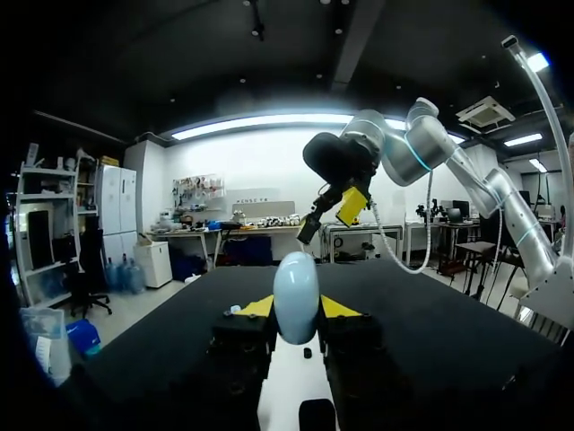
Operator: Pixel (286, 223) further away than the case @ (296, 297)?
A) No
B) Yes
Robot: B
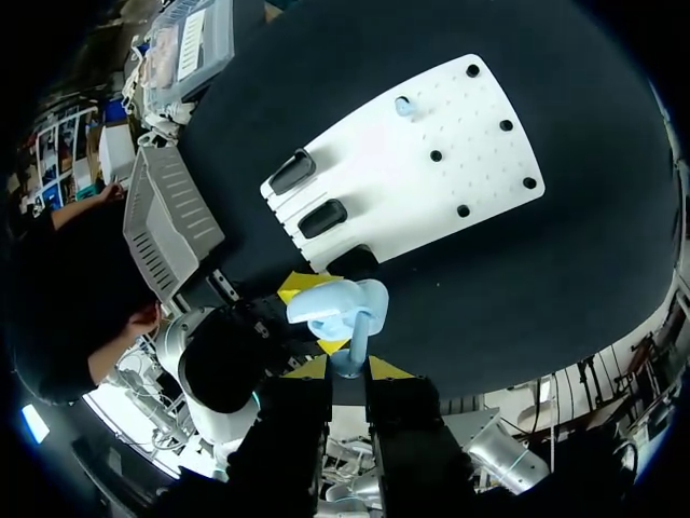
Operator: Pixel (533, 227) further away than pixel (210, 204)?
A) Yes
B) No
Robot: B
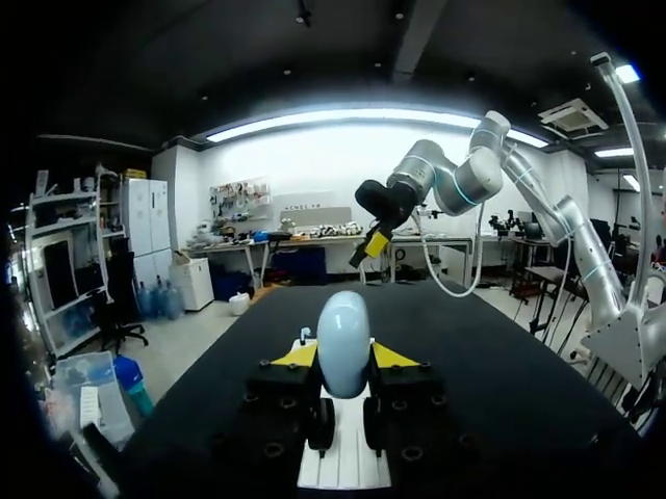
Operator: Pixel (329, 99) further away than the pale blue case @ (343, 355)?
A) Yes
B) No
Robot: A
